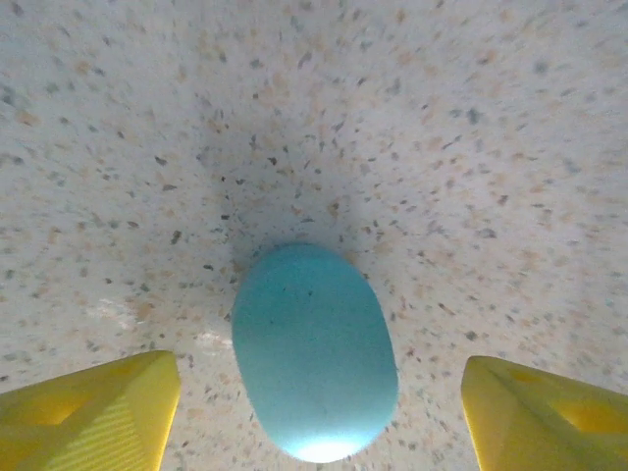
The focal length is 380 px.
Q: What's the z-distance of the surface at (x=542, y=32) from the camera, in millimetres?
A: 116 millimetres
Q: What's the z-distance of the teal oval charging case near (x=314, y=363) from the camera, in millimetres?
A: 96 millimetres
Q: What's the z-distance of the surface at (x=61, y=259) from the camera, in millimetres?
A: 106 millimetres
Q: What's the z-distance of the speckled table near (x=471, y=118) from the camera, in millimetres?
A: 118 millimetres
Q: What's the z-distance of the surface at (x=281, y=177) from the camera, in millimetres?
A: 112 millimetres
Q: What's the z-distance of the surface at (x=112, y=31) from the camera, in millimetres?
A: 97 millimetres
